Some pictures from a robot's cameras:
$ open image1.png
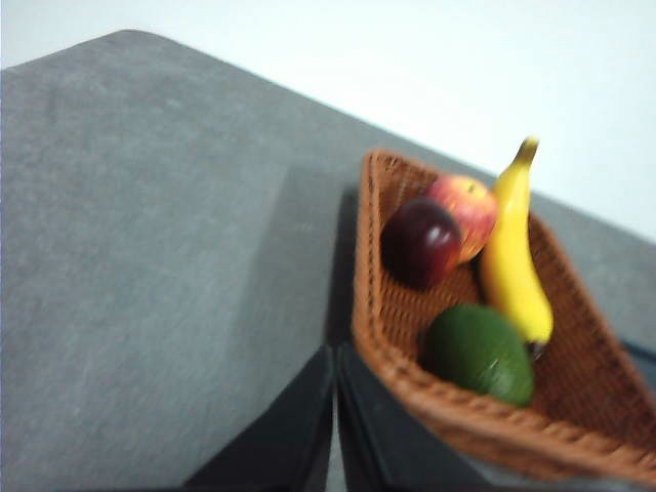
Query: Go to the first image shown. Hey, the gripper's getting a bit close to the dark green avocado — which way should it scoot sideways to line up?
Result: right
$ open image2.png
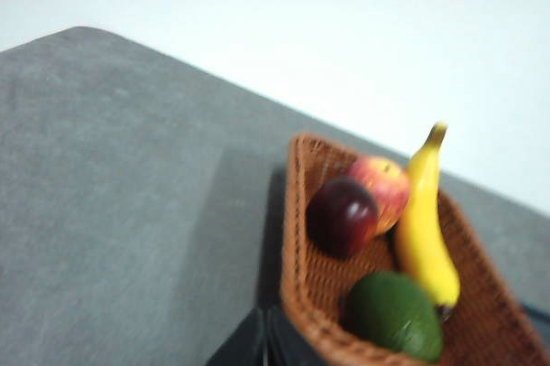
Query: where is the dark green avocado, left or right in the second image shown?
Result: right
